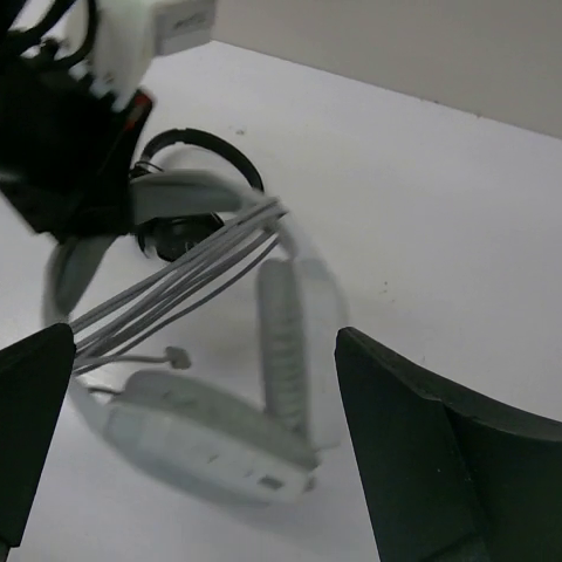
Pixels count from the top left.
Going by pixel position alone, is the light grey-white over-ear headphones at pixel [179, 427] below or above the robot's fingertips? below
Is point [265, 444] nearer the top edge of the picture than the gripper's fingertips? no
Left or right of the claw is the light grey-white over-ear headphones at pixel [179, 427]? left
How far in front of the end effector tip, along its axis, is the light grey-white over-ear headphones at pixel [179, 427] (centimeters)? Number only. 1.4
